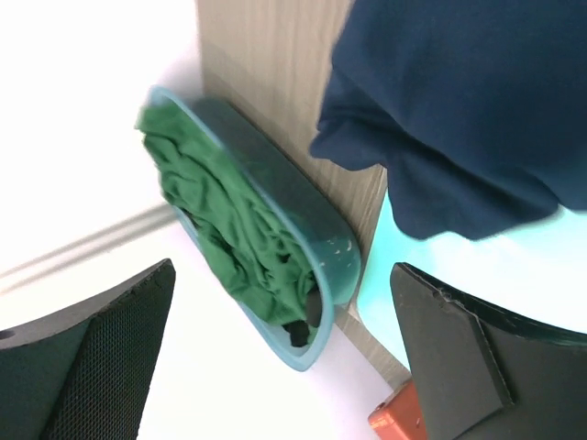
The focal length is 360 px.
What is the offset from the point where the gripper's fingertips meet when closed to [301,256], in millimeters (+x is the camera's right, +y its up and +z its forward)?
(10, -13, 176)

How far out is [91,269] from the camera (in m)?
0.520

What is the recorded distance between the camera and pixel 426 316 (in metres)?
0.112

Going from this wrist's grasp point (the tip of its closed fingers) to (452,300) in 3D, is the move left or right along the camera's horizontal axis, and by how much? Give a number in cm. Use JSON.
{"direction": "right", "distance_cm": 4.7}

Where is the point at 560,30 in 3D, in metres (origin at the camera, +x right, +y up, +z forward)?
(0.084, 0.061, 0.113)

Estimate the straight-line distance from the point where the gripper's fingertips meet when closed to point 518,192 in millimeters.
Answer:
105

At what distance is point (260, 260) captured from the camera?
0.435 m

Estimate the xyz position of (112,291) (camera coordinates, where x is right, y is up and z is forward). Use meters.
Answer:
(-0.055, -0.021, 0.108)

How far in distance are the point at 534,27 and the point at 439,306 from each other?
0.315 feet

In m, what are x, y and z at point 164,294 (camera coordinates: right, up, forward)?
(-0.049, -0.028, 0.136)

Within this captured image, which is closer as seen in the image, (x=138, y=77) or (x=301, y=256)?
(x=301, y=256)

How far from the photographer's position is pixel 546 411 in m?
0.065

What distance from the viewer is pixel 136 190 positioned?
53.9 centimetres

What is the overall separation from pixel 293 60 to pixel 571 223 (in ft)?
0.812

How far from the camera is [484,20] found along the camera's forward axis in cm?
12.7

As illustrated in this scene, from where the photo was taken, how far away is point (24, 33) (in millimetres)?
338

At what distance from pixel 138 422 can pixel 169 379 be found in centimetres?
36.5

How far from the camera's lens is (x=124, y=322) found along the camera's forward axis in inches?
3.99

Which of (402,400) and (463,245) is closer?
(463,245)

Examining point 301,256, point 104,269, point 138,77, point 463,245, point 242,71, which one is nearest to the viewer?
point 463,245

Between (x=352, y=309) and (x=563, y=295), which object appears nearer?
(x=563, y=295)

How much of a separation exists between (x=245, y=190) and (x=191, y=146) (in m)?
0.173

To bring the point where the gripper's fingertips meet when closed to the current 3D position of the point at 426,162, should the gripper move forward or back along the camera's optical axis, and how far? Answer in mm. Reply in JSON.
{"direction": "forward", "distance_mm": 42}

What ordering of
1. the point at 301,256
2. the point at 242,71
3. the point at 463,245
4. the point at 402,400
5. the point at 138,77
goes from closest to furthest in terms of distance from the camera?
the point at 463,245
the point at 301,256
the point at 402,400
the point at 242,71
the point at 138,77

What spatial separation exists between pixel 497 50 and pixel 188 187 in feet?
1.340

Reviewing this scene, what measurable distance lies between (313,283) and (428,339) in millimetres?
232

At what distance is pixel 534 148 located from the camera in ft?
0.412
